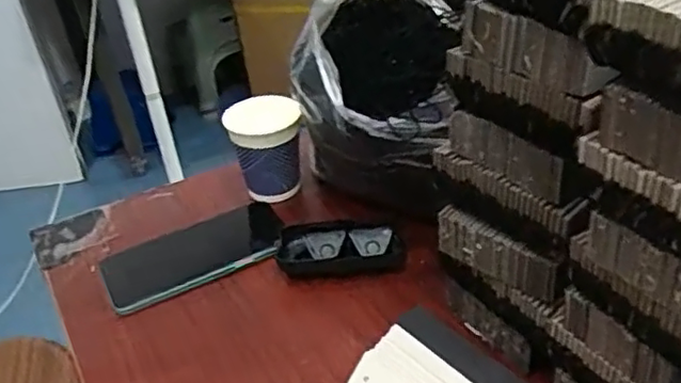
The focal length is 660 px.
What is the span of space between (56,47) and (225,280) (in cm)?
190.9

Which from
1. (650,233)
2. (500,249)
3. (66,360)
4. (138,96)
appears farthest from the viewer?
(138,96)

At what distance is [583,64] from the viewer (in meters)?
0.339

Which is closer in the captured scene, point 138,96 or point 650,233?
point 650,233

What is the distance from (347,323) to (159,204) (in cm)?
26.7

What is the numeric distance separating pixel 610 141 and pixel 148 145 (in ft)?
7.212

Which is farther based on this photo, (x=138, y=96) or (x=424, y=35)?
(x=138, y=96)

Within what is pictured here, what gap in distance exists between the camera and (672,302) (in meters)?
0.315

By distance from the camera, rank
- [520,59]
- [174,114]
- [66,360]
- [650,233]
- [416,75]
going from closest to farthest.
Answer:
[650,233] → [520,59] → [416,75] → [66,360] → [174,114]

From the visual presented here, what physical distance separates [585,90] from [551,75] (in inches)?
0.88

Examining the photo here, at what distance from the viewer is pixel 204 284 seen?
57.3 centimetres

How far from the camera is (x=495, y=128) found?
40.6 centimetres

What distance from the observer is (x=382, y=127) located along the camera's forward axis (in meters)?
0.520

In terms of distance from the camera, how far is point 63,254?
629 mm

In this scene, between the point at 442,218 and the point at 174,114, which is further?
the point at 174,114

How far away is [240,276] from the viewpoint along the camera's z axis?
580 mm

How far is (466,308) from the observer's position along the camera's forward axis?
506 mm

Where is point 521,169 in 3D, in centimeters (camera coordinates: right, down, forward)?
(11.1, -1.4, 40.3)

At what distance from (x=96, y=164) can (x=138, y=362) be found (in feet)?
6.218

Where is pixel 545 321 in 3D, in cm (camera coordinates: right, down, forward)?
(13.2, 8.4, 42.4)

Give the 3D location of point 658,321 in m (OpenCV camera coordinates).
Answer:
(0.162, 0.066, 0.333)

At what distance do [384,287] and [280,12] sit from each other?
1.729 meters

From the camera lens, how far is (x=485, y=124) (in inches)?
16.16
